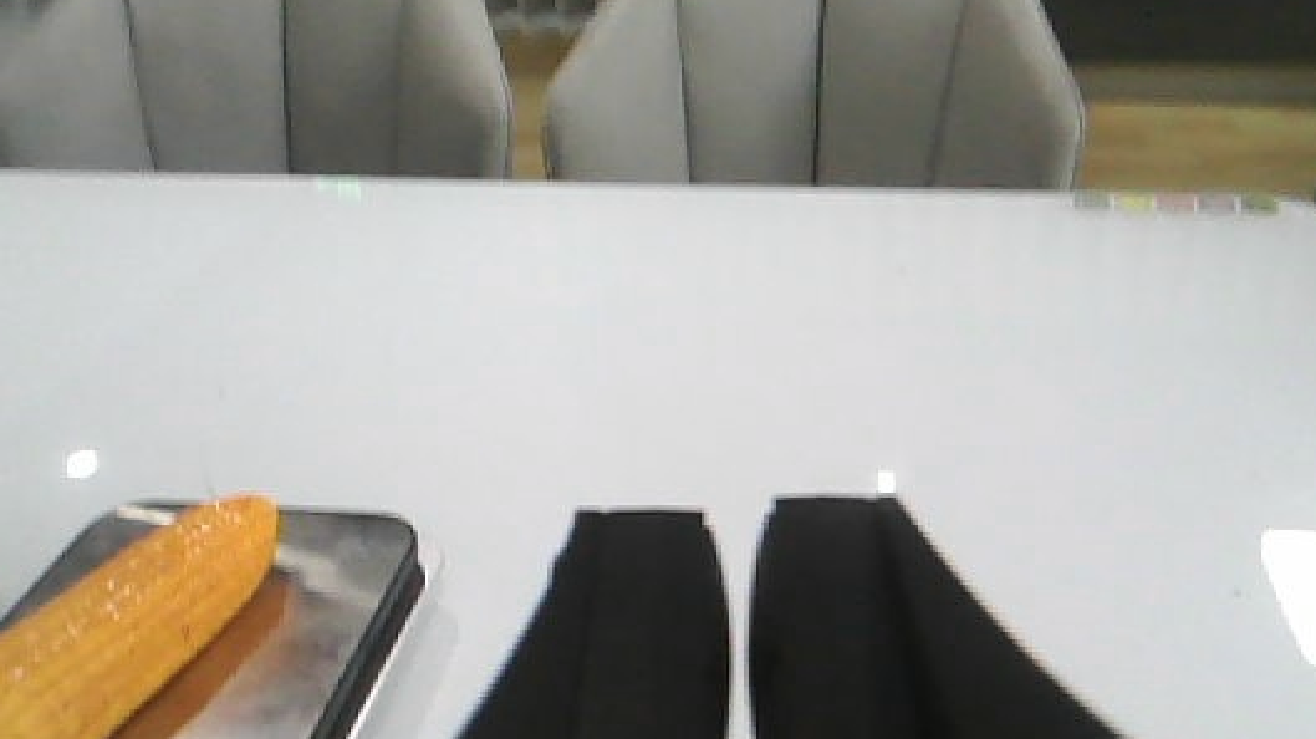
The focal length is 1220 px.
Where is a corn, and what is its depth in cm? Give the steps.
Location: (38, 697)
Edges: (58, 595), (151, 699)
Apparent size = √((151 − 58)² + (699 − 595)²) = 140 px
Real size ≈ 4.6 cm
Depth = focal length × real size ÷ apparent size = 1220 × 4.6 ÷ 140 = 40.1 cm
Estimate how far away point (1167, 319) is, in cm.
72.5
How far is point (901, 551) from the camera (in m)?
0.109
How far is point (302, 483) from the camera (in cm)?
58.8
